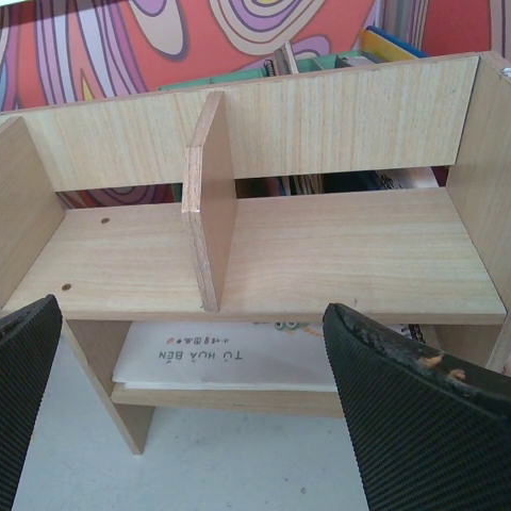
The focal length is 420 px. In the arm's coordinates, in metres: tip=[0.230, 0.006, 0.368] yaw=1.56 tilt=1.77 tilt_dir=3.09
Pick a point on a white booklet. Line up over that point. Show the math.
White booklet: at (165, 356)
Where the gripper would land: (233, 464)
Error right in the picture: about -0.073 m
Error up in the picture: about 0.164 m
Picture right, in the arm's axes = (cos(yaw), sin(yaw)) = (cos(1.56), sin(1.56)) = (0.011, 1.000)
Picture up, in the arm's axes = (-sin(yaw), cos(yaw)) = (-1.000, 0.011)
Move = error right * picture right + error up * picture up = -0.073 * (0.011, 1.000) + 0.164 * (-1.000, 0.011) = (-0.165, -0.071) m
Goal = tip + move = (0.230, 0.006) + (-0.165, -0.071) = (0.065, -0.065) m
Distance to move = sqrt((-0.165)^2 + (-0.071)^2) = 0.180 m
Lined up before the move (within 0.02 m)? 0.180 >= 0.02, so no
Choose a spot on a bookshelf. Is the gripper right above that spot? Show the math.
Bookshelf: at (444, 258)
Where the gripper would land: (233, 464)
Error right in the picture: about 0.161 m
Error up in the picture: about 0.132 m
Picture right, in the arm's axes = (cos(yaw), sin(yaw)) = (cos(1.56), sin(1.56)) = (0.011, 1.000)
Picture up, in the arm's axes = (-sin(yaw), cos(yaw)) = (-1.000, 0.011)
Move = error right * picture right + error up * picture up = 0.161 * (0.011, 1.000) + 0.132 * (-1.000, 0.011) = (-0.130, 0.162) m
Goal = tip + move = (0.230, 0.006) + (-0.130, 0.162) = (0.100, 0.168) m
Distance to move = sqrt((-0.130)^2 + 0.162^2) = 0.208 m
Lined up (within 0.02 m)? 0.208 >= 0.02, so no
